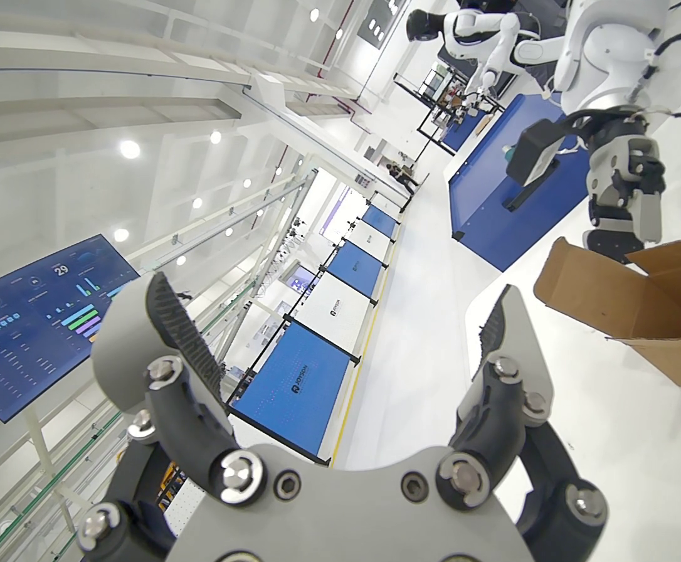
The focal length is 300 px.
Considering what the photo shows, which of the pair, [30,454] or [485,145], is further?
[30,454]

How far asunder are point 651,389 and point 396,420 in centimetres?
219.5

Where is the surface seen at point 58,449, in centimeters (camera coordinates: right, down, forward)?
(-512.5, 304.5, 519.0)

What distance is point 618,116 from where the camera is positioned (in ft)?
0.964

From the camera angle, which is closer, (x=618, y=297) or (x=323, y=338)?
(x=618, y=297)

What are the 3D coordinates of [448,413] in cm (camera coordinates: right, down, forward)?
(64.6, 79.4, 177.8)

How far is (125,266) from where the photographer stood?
2986mm

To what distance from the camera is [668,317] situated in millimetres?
267

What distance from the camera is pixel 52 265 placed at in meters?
2.571

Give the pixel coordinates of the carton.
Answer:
[680,315]

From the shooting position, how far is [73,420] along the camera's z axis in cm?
545.8

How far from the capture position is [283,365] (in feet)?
11.167

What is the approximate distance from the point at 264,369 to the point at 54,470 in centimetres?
533.8

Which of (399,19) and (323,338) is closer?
(323,338)

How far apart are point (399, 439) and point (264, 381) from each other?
1.622 metres

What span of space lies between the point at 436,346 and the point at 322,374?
65.39 inches

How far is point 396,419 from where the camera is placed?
7.465 ft

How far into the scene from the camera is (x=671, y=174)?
0.398 meters
